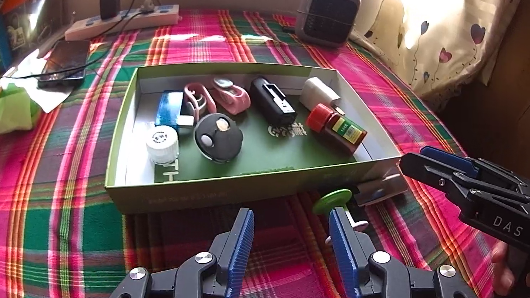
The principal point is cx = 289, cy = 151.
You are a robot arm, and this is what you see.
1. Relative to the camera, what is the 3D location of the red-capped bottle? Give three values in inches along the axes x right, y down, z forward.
1.3, -1.3, 8.5
